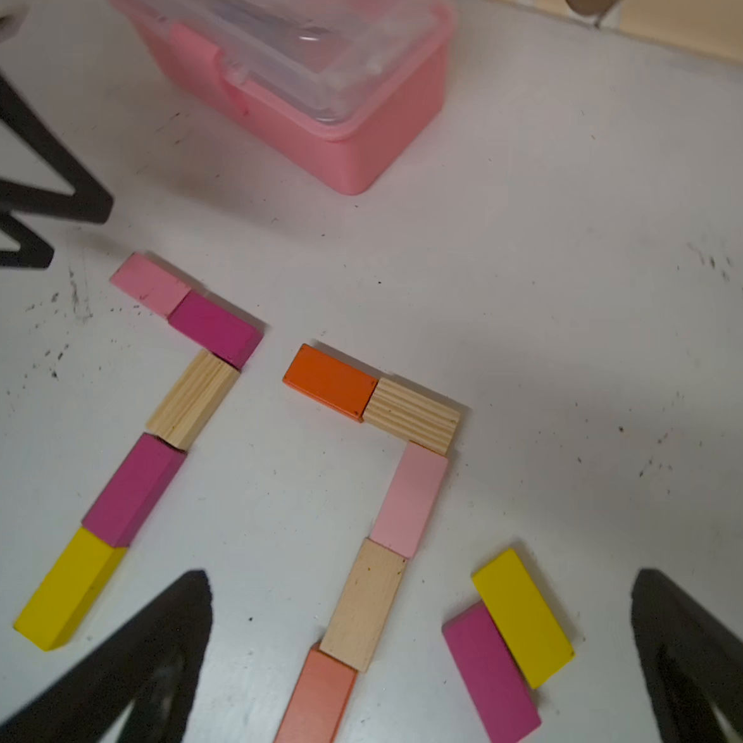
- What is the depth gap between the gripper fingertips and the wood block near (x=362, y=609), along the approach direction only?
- About 9.8 centimeters, forward only.
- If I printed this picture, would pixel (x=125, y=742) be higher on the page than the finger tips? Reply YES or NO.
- NO.
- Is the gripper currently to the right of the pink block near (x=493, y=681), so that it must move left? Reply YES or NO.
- NO
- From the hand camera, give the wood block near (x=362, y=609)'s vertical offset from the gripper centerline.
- That's 14.5 centimeters down, gripper frame.
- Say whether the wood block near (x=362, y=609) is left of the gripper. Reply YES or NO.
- YES
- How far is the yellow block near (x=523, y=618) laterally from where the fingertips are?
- My estimate is 6.1 centimeters right.
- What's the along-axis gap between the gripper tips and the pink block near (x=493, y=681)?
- 7.3 centimeters or so.
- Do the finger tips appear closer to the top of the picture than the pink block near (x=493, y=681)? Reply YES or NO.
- YES.
